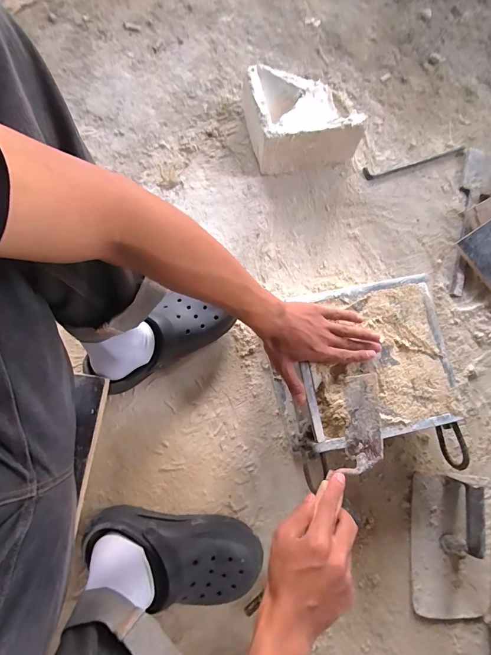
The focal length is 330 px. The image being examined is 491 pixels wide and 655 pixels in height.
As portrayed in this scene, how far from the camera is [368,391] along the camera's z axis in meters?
0.44

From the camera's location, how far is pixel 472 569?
572 mm

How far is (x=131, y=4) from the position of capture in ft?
2.51

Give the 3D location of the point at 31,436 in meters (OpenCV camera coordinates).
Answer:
(-0.212, 0.109, 0.332)

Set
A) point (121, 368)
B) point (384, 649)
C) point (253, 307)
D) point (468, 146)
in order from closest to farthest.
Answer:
point (253, 307) → point (121, 368) → point (384, 649) → point (468, 146)

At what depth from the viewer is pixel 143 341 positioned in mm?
480

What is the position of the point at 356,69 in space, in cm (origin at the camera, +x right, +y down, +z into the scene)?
(25.6, -59.5, 77.2)

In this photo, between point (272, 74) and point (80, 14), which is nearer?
point (272, 74)

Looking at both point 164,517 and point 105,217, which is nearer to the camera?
point 105,217

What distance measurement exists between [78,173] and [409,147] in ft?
2.46

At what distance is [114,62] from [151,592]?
38.70 inches

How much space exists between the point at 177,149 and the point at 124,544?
2.330ft

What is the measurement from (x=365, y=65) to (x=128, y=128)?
0.56 meters

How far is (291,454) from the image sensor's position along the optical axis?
23.37 inches

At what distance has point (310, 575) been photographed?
0.33 metres

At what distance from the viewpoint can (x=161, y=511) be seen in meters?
0.56

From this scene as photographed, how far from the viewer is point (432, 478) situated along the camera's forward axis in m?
0.59

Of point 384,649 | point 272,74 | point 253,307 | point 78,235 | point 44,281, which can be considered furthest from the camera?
point 272,74

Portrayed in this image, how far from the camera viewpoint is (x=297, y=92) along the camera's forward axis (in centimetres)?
63.5

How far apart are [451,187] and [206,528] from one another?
812 mm

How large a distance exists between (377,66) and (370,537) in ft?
3.25

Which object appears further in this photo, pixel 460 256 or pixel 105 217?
pixel 460 256

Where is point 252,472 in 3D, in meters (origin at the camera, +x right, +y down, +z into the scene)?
(0.012, 0.253, 0.583)
